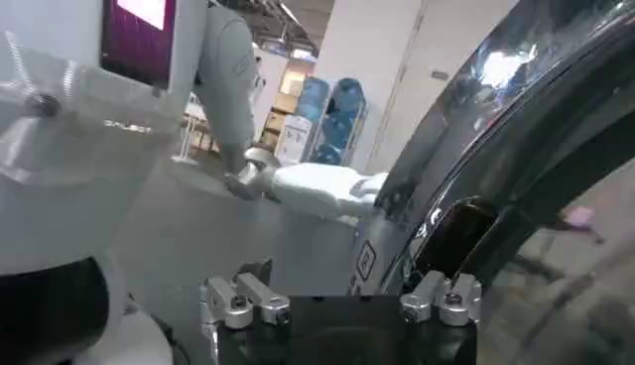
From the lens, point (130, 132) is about 0.315 m away.
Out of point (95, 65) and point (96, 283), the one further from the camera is point (96, 283).
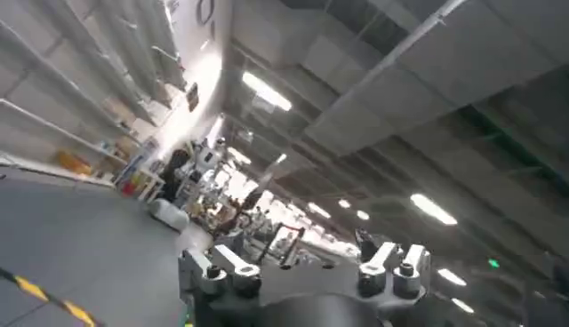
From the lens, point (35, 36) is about 1.789 m away.
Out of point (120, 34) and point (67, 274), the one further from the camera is point (120, 34).
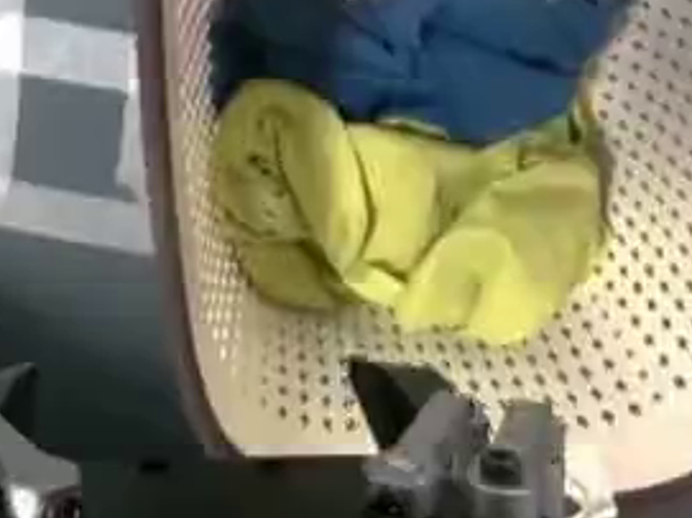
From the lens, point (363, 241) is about 0.503 m away.
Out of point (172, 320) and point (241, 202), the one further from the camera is point (241, 202).
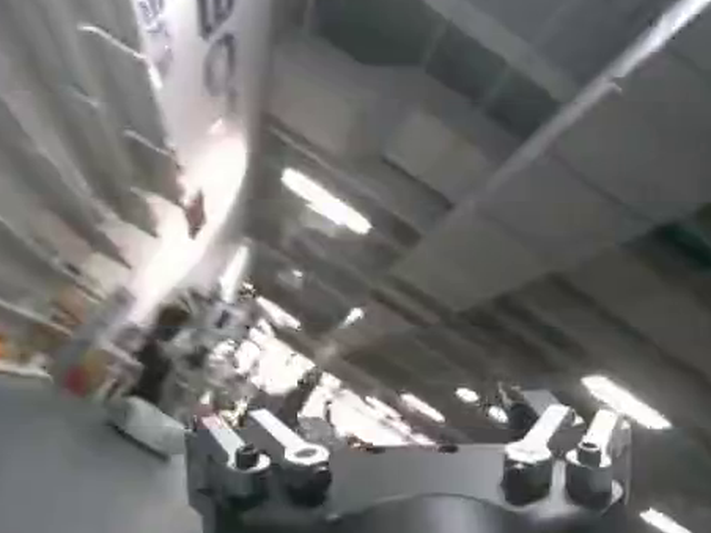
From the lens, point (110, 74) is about 2.620 m away.
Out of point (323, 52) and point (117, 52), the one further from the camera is point (323, 52).
